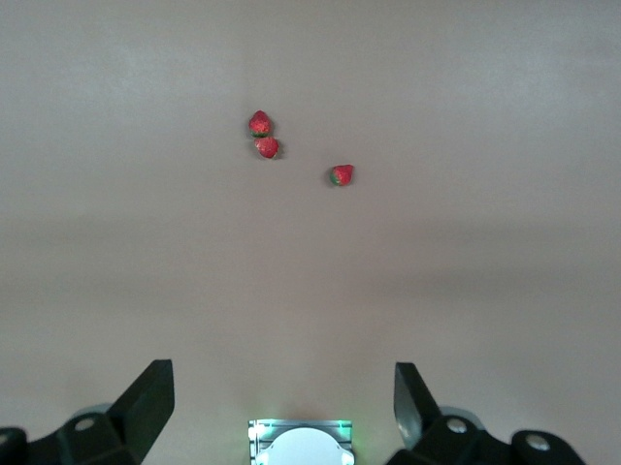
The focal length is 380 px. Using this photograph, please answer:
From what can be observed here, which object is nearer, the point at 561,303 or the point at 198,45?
the point at 198,45

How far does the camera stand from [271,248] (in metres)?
0.618

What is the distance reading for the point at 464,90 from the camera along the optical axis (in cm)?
55.1

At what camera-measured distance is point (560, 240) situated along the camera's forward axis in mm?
612

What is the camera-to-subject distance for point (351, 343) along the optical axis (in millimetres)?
664

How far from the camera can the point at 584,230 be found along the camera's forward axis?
23.89 inches

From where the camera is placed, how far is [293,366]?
67.8 cm

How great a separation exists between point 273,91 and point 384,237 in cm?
28.6

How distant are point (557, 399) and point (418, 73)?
2.101ft

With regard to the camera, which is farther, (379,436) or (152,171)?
(379,436)

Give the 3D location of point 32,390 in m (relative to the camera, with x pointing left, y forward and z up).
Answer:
(0.523, 0.694, -0.293)

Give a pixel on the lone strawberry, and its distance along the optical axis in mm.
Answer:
(342, 175), 562 mm

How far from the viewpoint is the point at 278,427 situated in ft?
2.343

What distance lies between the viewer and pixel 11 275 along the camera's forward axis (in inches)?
24.94

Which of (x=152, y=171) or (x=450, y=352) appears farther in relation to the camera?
(x=450, y=352)

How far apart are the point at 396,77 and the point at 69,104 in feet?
1.608

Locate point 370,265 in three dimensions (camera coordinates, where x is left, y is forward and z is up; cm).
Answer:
(-9.5, 62.5, -5.3)

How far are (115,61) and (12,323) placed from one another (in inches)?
19.31
